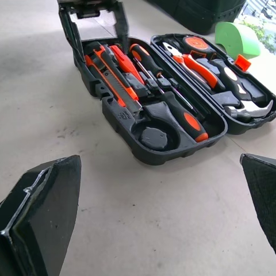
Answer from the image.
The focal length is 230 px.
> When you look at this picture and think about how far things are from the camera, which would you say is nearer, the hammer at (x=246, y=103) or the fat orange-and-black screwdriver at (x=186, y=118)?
The fat orange-and-black screwdriver.
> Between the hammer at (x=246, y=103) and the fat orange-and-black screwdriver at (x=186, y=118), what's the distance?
12.4 cm.
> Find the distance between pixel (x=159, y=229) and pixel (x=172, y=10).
51.0 cm.
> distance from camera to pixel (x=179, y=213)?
22.6 cm.
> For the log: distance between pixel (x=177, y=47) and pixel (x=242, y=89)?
13.5 cm.
